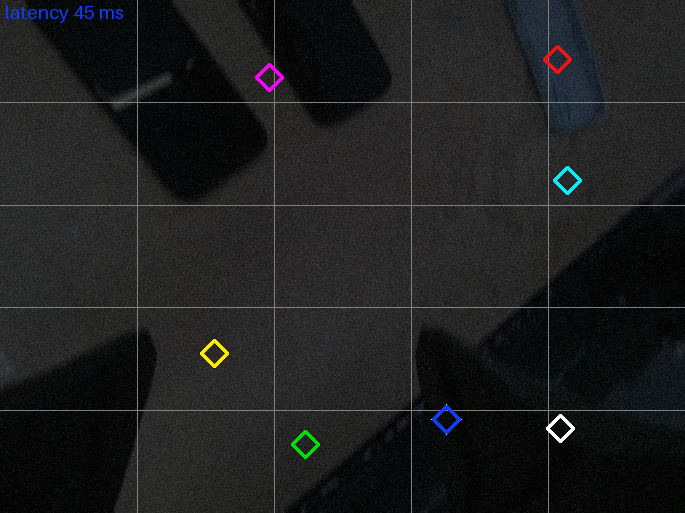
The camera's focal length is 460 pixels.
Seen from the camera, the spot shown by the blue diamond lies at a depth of 13 cm.
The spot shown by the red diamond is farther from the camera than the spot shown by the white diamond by 37 cm.
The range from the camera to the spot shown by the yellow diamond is 29 cm.
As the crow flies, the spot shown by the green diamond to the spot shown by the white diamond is 26 cm.
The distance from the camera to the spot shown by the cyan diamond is 44 cm.
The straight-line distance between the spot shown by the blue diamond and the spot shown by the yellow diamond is 19 cm.
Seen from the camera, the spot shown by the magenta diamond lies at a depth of 32 cm.
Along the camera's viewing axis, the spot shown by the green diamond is 31 cm out.
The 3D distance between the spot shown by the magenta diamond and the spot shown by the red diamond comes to 29 cm.
